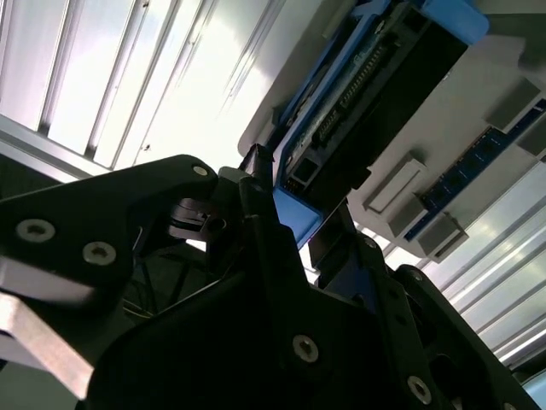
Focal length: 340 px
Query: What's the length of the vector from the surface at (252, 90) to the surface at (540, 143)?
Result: It's about 21.5 centimetres.
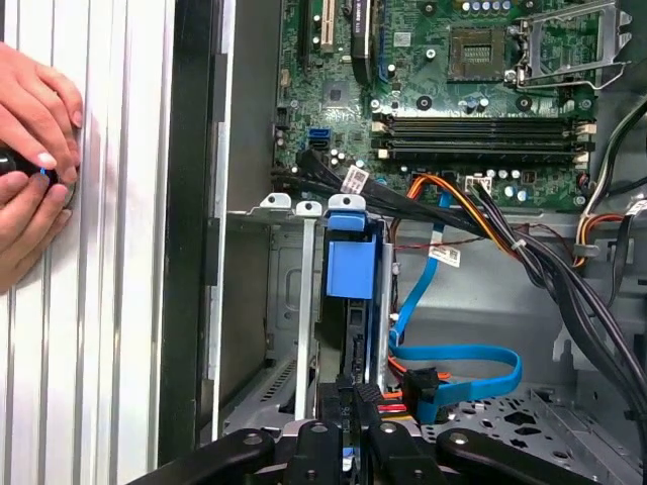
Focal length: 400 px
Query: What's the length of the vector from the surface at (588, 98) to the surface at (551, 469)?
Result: It's about 30.4 centimetres.
